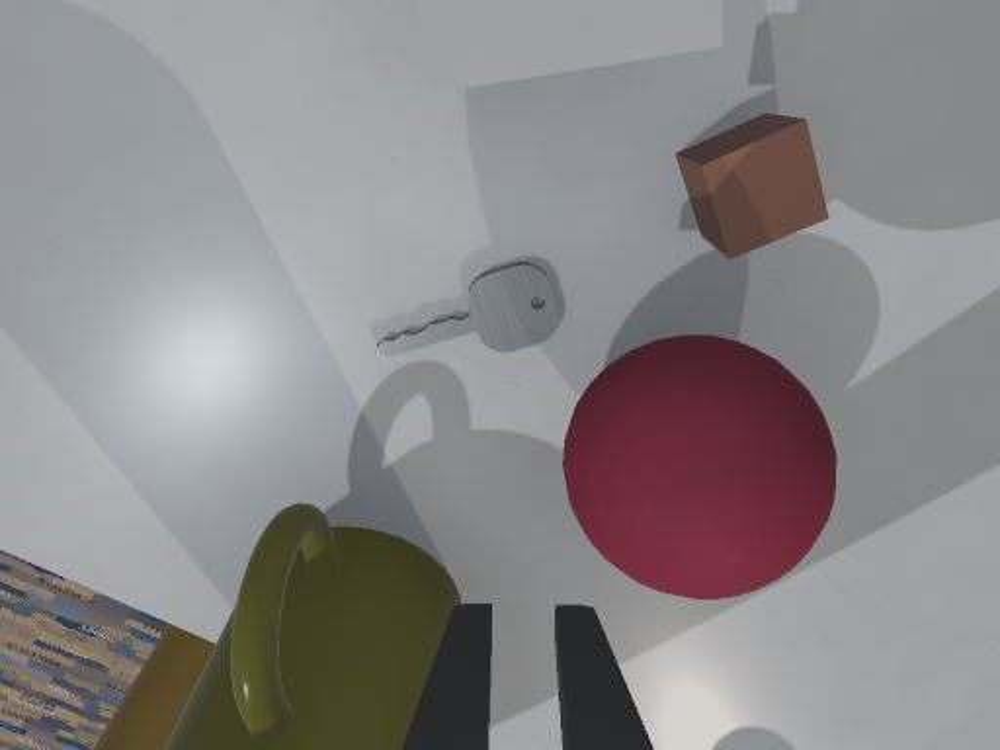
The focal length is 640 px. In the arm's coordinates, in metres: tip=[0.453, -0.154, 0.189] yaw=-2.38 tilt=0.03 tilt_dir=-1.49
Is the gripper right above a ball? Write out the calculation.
Ball: pixel (700, 467)
Spot straight below the gripper: (512, 371)
Offset right in the image: about 0.038 m
Offset up in the image: about 0.007 m (measured parallel to the ground, though from here the point appears below the landing spot)
Image right, in the arm's axes = (cos(yaw), sin(yaw)) = (cos(-2.38), sin(-2.38)) = (-0.724, -0.690)
Image up, in the arm's axes = (-sin(yaw), cos(yaw)) = (0.690, -0.724)
Move = offset right * image right + offset up * image up = 0.038 * (-0.724, -0.690) + 0.007 * (0.690, -0.724) = (-0.023, -0.031) m
Goal = tip + move = (0.453, -0.154) + (-0.023, -0.031) = (0.430, -0.185) m
Length of the move = sqrt((-0.023)^2 + (-0.031)^2) = 0.039 m
Lined up (within 0.02 m)? 0.039 >= 0.02, so no
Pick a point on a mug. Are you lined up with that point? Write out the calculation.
Mug: pixel (329, 647)
Spot straight below the gripper: (512, 371)
Offset right in the image: about -0.050 m
Offset up in the image: about -0.058 m
Image right, in the arm's axes = (cos(yaw), sin(yaw)) = (cos(-2.38), sin(-2.38)) = (-0.724, -0.690)
Image up, in the arm's axes = (-sin(yaw), cos(yaw)) = (0.690, -0.724)
Move = offset right * image right + offset up * image up = -0.050 * (-0.724, -0.690) + (-0.058) * (0.690, -0.724) = (-0.004, 0.076) m
Goal = tip + move = (0.453, -0.154) + (-0.004, 0.076) = (0.449, -0.078) m
Length of the move = sqrt((-0.004)^2 + 0.076^2) = 0.076 m
Lined up (within 0.02 m)? 0.076 >= 0.02, so no
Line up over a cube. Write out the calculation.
Cube: pixel (754, 184)
Spot straight below the gripper: (512, 371)
Offset right in the image: about 0.054 m
Offset up in the image: about 0.059 m
Image right, in the arm's axes = (cos(yaw), sin(yaw)) = (cos(-2.38), sin(-2.38)) = (-0.724, -0.690)
Image up, in the arm's axes = (-sin(yaw), cos(yaw)) = (0.690, -0.724)
Move = offset right * image right + offset up * image up = 0.054 * (-0.724, -0.690) + 0.059 * (0.690, -0.724) = (0.002, -0.080) m
Goal = tip + move = (0.453, -0.154) + (0.002, -0.080) = (0.455, -0.234) m
Length of the move = sqrt(0.002^2 + (-0.080)^2) = 0.080 m
Lined up before moving (within 0.02 m)? 0.080 >= 0.02, so no
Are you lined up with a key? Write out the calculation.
Key: pixel (493, 313)
Spot straight below the gripper: (512, 371)
Offset right in the image: about -0.005 m
Offset up in the image: about 0.020 m
Image right, in the arm's axes = (cos(yaw), sin(yaw)) = (cos(-2.38), sin(-2.38)) = (-0.724, -0.690)
Image up, in the arm's axes = (-sin(yaw), cos(yaw)) = (0.690, -0.724)
Move = offset right * image right + offset up * image up = -0.005 * (-0.724, -0.690) + 0.020 * (0.690, -0.724) = (0.017, -0.011) m
Goal = tip + move = (0.453, -0.154) + (0.017, -0.011) = (0.470, -0.165) m
Length of the move = sqrt(0.017^2 + (-0.011)^2) = 0.02025 m
Lined up (within 0.02 m)? 0.02025 >= 0.02, so no
